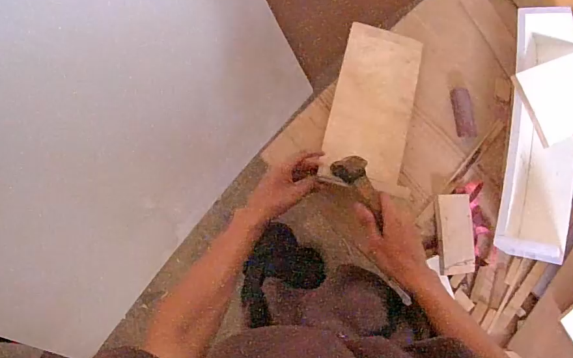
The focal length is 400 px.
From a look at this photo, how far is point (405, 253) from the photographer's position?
527 mm

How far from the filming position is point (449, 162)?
73.4 cm

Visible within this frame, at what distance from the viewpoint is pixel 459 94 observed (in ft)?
2.467

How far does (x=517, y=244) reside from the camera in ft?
1.907

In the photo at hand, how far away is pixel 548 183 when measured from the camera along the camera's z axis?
2.056 feet

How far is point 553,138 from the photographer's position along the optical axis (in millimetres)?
622

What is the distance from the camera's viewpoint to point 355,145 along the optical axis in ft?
2.350

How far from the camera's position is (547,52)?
71.7cm

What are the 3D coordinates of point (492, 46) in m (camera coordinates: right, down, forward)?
(0.443, -0.304, 0.762)

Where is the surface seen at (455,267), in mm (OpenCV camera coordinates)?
(308, 158, 673)

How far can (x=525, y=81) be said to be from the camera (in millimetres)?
632

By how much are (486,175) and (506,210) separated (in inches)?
5.48

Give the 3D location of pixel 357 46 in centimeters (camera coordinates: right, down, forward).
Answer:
(13.5, -26.3, 74.6)

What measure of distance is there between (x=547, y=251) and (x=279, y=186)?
1.491ft
